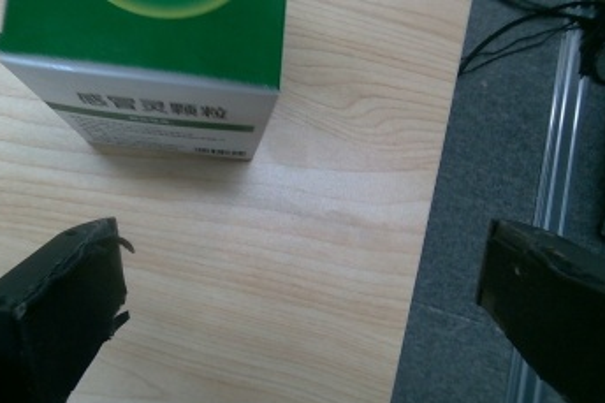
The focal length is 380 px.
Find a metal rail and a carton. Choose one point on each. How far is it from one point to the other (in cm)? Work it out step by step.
Metal rail: pixel (551, 203), depth: about 89.2 cm
Carton: pixel (152, 80), depth: about 10.5 cm
Offset across the image: about 70.0 cm
Depth offset = 89.2 - 10.5 = 78.7 cm
Straight-line distance = sqrt(offset across the image^2 + depth offset^2) = sqrt(70.0^2 + 78.7^2) = 105.3 cm
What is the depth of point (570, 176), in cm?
90.3
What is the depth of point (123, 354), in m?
0.165
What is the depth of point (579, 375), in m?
0.063
